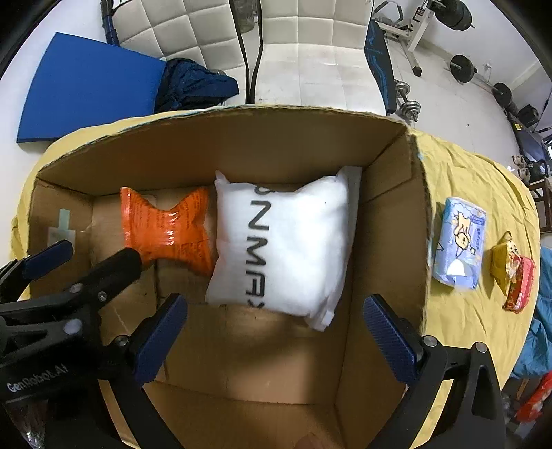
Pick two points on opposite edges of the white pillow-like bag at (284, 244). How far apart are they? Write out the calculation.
Physical size ≈ 9.3 cm
Opposite edges: (216, 239), (350, 250)
Size in pixels = √((350 − 216)² + (250 − 239)²) = 134 px
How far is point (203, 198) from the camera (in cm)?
17.7
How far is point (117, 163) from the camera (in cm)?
12.7
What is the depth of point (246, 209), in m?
0.128
